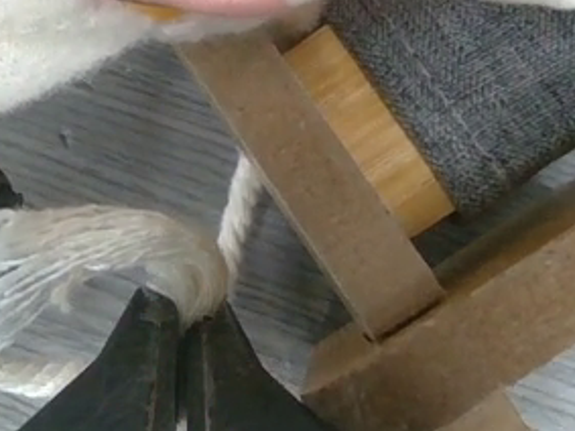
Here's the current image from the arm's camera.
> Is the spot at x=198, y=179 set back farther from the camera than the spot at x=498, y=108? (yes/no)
yes
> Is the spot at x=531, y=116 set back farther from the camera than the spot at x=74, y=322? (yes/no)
no
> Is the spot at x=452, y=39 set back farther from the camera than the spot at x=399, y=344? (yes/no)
yes
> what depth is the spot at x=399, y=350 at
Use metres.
0.085 m
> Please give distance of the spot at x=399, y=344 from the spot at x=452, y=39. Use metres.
0.047 m
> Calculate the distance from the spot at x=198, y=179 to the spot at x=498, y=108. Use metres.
0.097 m
